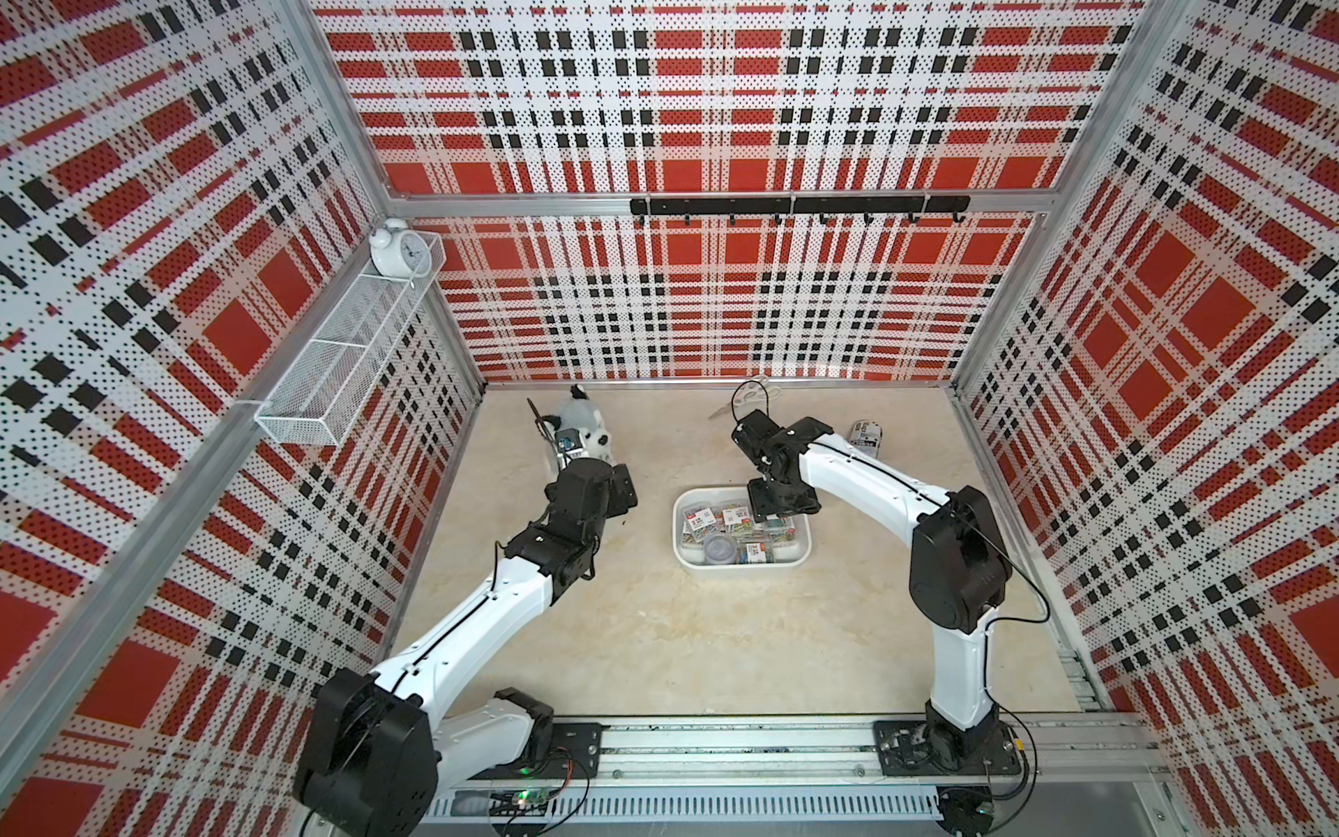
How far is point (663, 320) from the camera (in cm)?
116.0
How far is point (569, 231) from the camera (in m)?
0.977
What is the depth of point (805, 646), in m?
0.856
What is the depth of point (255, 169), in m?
0.661
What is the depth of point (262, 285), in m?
0.667
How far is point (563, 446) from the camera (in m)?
0.703
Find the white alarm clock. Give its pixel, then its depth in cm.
(396, 252), 81.1 cm
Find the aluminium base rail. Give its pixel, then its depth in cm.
(741, 774), 74.1 cm
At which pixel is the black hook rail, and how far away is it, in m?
(775, 206), 0.904 m
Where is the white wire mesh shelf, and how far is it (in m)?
(319, 402), 0.695 m
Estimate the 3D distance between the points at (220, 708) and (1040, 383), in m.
1.365
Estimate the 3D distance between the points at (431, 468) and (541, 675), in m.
0.515
